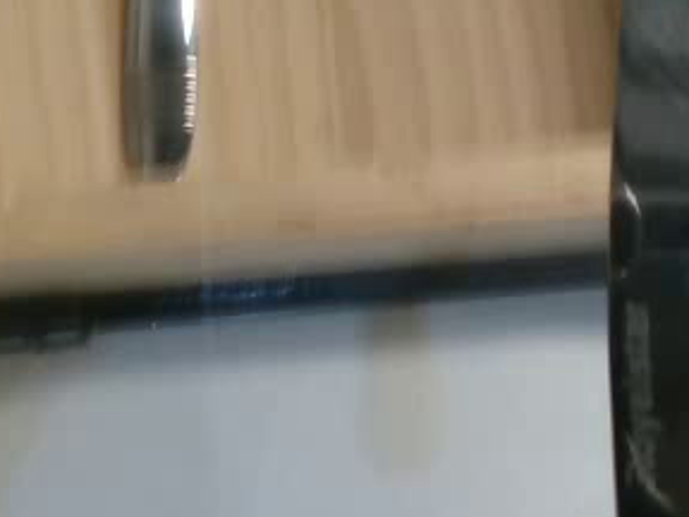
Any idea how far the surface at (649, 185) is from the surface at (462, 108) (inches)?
10.1
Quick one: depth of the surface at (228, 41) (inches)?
16.4
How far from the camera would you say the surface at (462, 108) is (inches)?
16.5
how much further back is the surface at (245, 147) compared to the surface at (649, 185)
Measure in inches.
9.8
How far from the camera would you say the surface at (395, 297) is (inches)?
16.5
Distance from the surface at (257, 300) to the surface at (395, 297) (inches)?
1.6
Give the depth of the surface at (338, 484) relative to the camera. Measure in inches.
16.4
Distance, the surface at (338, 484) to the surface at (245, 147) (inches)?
4.0
